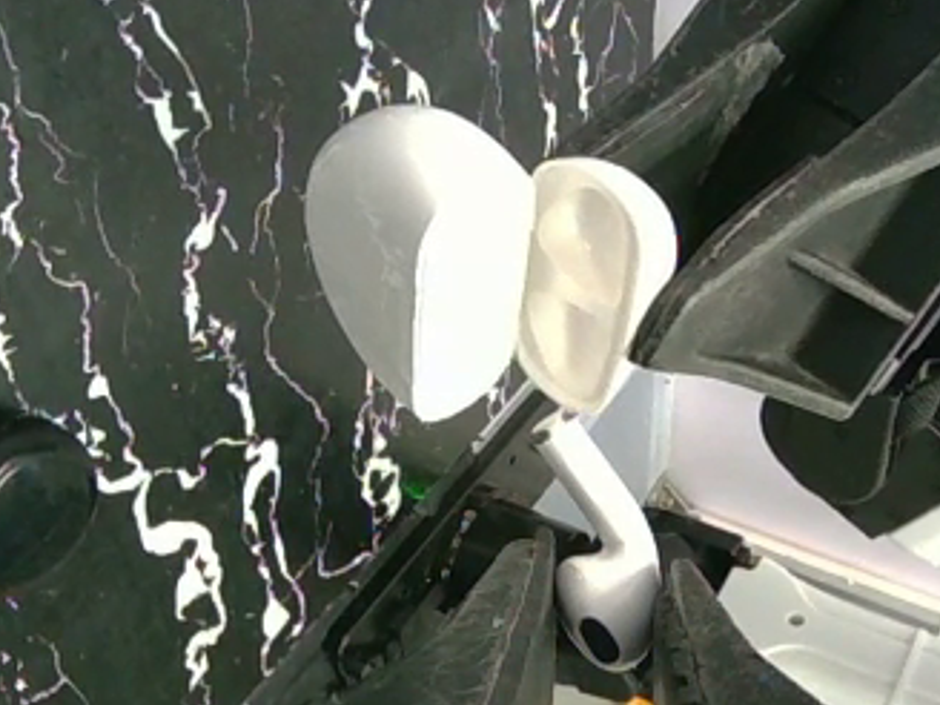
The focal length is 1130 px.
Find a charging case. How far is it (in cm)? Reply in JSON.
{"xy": [459, 265], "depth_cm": 15.0}
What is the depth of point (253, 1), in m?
0.33
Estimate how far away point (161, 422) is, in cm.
35.5
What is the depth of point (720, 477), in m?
0.87
